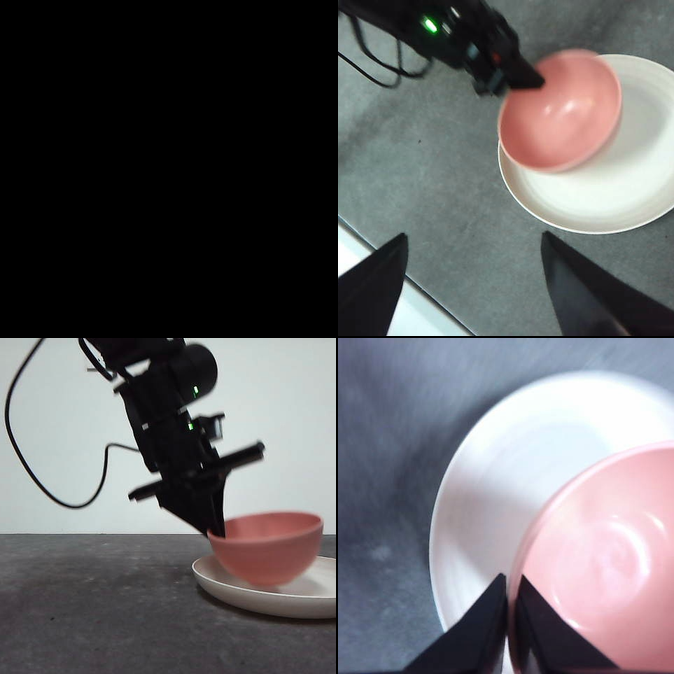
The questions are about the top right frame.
distance gripper fingertips→the bowl @ column 559, row 113? (in metres) No need to be exact. Reply in plain English.
That's about 0.25 meters.
Tell me whether the plate @ column 635, row 183 is left or right of the end effector. Reply in plain English.
Right for the plate @ column 635, row 183.
Looking down the gripper's axis, how far ahead of the tips is the plate @ column 635, row 183? (in metres) No need to be exact. Reply in plain English.
0.18 meters from the fingertips.
